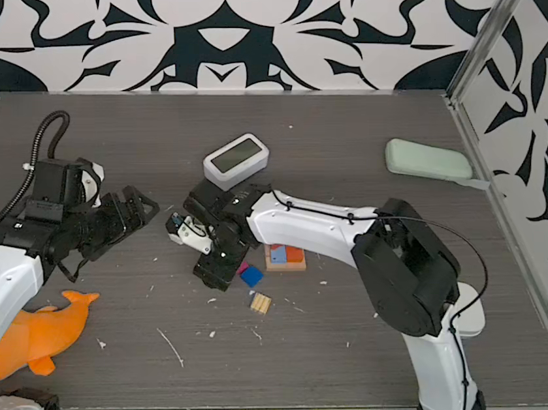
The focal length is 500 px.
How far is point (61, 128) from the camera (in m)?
0.715
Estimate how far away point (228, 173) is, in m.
1.028
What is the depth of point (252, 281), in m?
0.924
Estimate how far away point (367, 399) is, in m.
0.802
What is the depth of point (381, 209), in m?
0.572
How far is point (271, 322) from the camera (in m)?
0.881
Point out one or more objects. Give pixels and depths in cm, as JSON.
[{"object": "small natural wood cube", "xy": [260, 303], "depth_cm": 88.3}, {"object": "pale green case", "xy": [403, 157], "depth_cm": 108.3}]
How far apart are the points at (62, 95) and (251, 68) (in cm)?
48.6
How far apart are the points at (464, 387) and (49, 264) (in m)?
0.538
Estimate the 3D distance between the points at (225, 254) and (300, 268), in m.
0.196
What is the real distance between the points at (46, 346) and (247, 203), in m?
0.412
